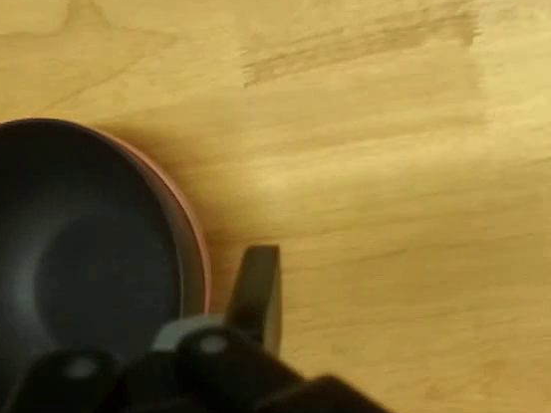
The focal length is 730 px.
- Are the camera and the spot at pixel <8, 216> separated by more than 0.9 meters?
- no
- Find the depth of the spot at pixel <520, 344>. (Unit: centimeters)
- 40.9 centimeters
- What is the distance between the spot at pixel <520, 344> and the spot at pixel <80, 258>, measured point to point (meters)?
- 0.258 meters
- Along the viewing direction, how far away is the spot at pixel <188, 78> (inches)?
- 16.7 inches
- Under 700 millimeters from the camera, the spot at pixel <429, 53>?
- yes
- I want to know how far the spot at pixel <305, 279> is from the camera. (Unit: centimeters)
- 42.5 centimeters
